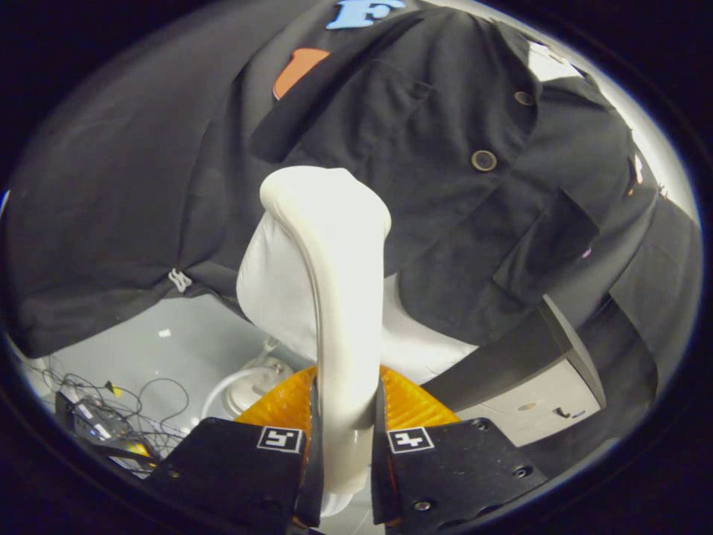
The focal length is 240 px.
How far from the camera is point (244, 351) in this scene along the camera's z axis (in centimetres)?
109.0

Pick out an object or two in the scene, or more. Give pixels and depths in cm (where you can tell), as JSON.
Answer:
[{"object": "garment steamer", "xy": [330, 260], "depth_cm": 12.0}, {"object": "pale box", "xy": [538, 401]}, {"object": "black buttoned shirt", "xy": [449, 148], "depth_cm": 19.8}]

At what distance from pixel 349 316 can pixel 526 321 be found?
0.30 meters

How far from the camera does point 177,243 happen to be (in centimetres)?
94.6

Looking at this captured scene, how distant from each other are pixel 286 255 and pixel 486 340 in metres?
0.28

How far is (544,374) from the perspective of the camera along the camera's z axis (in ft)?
0.68

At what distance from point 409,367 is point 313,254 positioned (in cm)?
26.8

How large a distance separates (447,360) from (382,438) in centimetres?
27.2

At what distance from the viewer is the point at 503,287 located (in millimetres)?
246

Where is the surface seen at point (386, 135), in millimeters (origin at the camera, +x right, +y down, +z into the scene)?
(30, -148, 204)

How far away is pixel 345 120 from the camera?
8.05 inches

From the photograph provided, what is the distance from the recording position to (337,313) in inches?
4.54

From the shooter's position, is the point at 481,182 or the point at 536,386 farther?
the point at 536,386

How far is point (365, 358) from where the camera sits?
111mm

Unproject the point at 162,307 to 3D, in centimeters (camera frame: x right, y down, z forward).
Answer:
(-102.8, 23.3, 97.1)

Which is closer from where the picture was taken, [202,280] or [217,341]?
[217,341]

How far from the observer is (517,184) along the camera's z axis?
0.20m

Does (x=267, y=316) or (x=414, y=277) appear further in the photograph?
(x=267, y=316)
